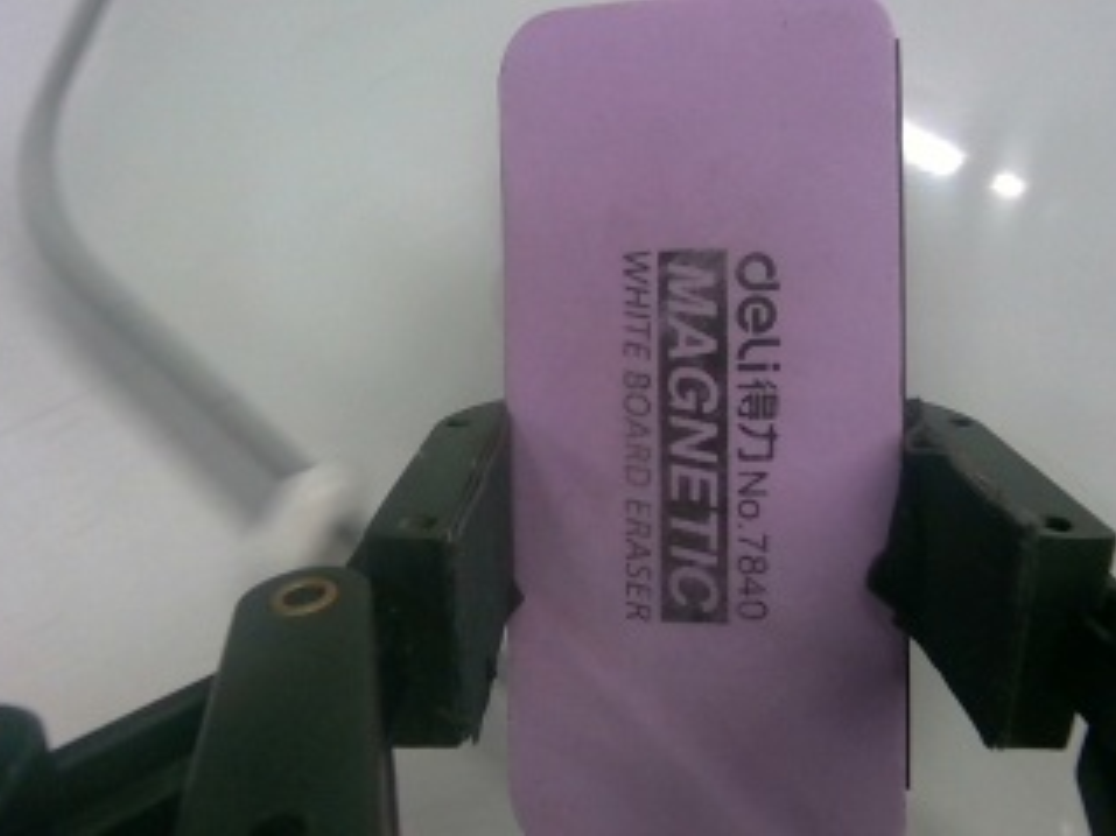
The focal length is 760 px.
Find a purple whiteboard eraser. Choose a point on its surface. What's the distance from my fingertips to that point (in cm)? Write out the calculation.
Where the fingertips would meet: pixel (692, 459), depth ≈ 11.2 cm
Purple whiteboard eraser: pixel (701, 127), depth ≈ 8.2 cm
Ahead = object depth - fingertip depth = 8.2 - 11.2 = -3.0 cm
Right of the fingertips ≈ -0.1 cm
Down from the fingertips ≈ -3.7 cm
Straight-line distance = √(ahead² + right² + down²) = √((-3.0)² + (-0.1)² + (-3.7)²) = 4.8 cm
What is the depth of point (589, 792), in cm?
8.9
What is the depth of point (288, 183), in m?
0.154
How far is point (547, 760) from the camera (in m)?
0.089
